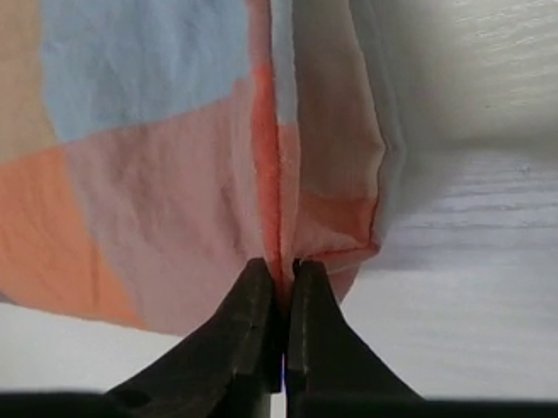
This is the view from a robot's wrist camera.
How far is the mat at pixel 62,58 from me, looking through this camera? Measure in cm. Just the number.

20.8

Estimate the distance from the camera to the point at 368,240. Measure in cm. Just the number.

17.2

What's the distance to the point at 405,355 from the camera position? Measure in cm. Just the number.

19.9

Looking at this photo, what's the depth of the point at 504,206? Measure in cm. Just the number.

15.7

